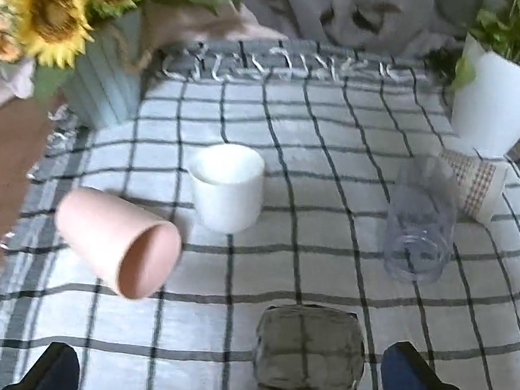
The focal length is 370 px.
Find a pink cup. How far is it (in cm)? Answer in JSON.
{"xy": [112, 221], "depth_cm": 28.2}
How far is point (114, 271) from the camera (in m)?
0.27
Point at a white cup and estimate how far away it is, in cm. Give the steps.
Location: (226, 172)
Edges: (226, 143), (226, 233)
Size in pixels = 233 − 143 = 90 px
Actual size ≈ 8.4 cm
Depth = focal length × actual size / size in pixels = 370 × 8.4 / 90 = 34.5 cm
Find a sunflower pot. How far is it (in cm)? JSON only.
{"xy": [102, 91], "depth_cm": 41.9}
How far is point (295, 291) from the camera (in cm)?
31.4
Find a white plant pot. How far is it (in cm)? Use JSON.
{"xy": [496, 107], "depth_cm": 36.5}
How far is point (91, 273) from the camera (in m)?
0.33
